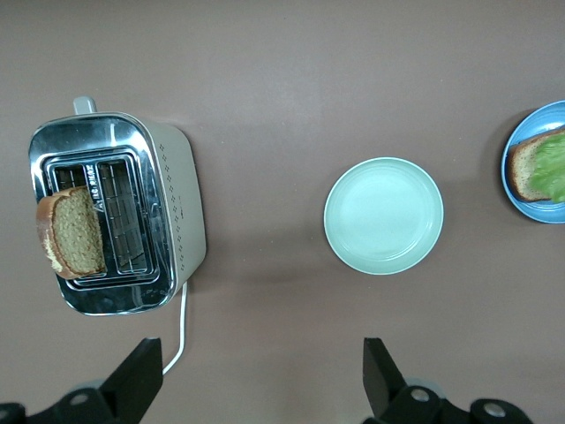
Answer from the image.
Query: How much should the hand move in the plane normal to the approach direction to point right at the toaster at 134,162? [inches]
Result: You'd move 6.6 in to the left and 4.1 in up.
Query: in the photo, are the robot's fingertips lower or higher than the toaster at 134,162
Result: In the photo, the robot's fingertips appear lower than the toaster at 134,162.
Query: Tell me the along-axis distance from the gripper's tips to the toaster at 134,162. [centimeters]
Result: Something like 24.5 cm.
